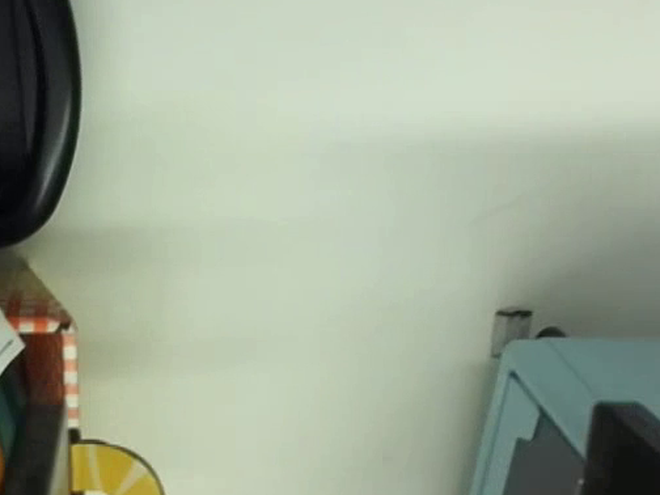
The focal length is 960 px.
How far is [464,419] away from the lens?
0.521 m

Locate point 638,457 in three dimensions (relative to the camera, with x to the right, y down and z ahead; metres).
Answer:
(0.045, 0.031, 0.152)

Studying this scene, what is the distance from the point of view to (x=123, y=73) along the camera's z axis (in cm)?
40.8

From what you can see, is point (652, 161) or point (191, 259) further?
point (652, 161)

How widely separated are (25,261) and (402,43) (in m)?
0.192

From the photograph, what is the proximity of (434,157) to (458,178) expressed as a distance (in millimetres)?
17

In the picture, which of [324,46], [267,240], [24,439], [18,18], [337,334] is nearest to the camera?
[24,439]

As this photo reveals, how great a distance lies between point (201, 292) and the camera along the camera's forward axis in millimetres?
457

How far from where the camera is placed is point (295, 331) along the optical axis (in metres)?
0.477

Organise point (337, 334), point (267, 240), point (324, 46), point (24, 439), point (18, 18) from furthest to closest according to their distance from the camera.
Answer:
1. point (337, 334)
2. point (267, 240)
3. point (324, 46)
4. point (18, 18)
5. point (24, 439)

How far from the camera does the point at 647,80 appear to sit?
0.466m

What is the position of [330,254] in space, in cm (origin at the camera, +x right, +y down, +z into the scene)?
(-0.1, 0.4, 46.4)

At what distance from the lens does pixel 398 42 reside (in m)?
0.432

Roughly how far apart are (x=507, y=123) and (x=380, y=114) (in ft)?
0.191

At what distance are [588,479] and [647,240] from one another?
35.1 cm

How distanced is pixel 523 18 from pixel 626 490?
0.317 meters

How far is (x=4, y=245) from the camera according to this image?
40.0cm

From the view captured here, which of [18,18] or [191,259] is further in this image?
[191,259]

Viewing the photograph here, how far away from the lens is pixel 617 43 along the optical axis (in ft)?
1.496

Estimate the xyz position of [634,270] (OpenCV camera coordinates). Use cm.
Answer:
(14.4, 1.2, 50.6)

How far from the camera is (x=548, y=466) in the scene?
43.4cm

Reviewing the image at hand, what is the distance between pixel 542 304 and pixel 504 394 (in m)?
0.055

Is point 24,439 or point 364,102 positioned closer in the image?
point 24,439
